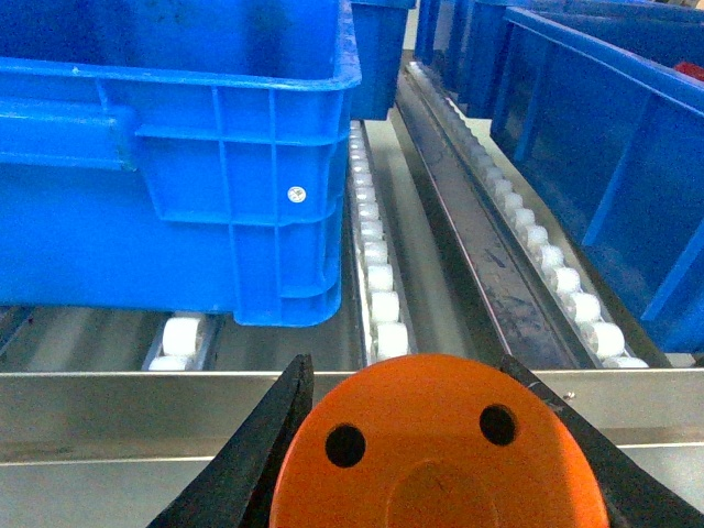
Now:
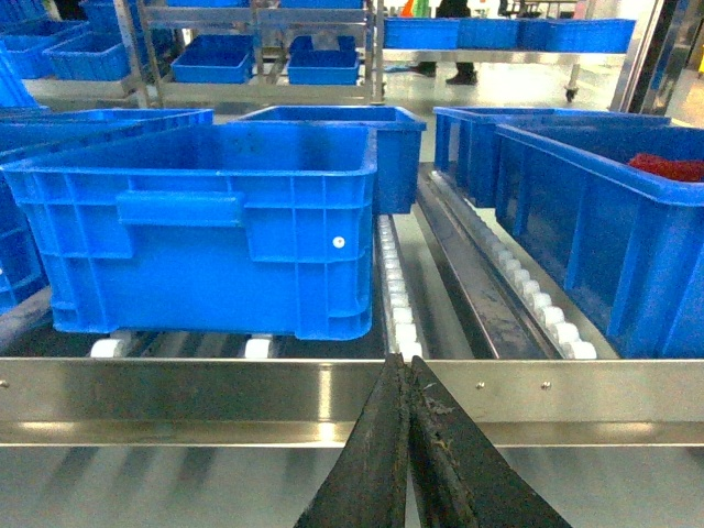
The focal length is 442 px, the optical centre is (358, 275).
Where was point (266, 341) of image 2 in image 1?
[194, 321]
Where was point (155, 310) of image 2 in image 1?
[17, 281]
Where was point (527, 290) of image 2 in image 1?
[532, 241]
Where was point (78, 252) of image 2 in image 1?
out of view
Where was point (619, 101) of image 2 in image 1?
out of view
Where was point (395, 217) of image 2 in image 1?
[367, 123]
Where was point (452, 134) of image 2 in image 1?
[442, 14]
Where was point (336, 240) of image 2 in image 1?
[292, 191]
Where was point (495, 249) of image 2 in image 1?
[490, 177]
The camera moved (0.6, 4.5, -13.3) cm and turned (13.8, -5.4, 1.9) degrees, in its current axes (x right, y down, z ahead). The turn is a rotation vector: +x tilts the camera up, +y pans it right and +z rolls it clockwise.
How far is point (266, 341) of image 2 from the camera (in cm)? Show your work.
Match in image 1: (194, 321)
Lens distortion: small
Corrected for the turn = (194, 321) rotated by (-13.8, 5.4, -1.9) degrees = (236, 435)
Shift in y = 435 − 341 = 94 px
Pixels from centre = 435 − 275 = 160 px
Depth = (focal length × move down − pixels from centre × move ahead) / shift = (442 × 4.5 − 160 × (-13.3)) / 94 = (1989 − (-2128)) / 94 = 4117 / 94 = 43.8 cm
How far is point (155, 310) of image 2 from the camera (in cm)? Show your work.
Match in image 1: (17, 281)
Lens distortion: small
Corrected for the turn = (17, 281) rotated by (-13.8, 5.4, -1.9) degrees = (71, 396)
Shift in y = 396 − 310 = 86 px
Pixels from centre = 396 − 275 = 121 px
Depth = (focal length × move down − pixels from centre × move ahead) / shift = (442 × 4.5 − 121 × (-13.3)) / 86 = (1989 − (-1609.3)) / 86 = 3598.3 / 86 = 41.8 cm
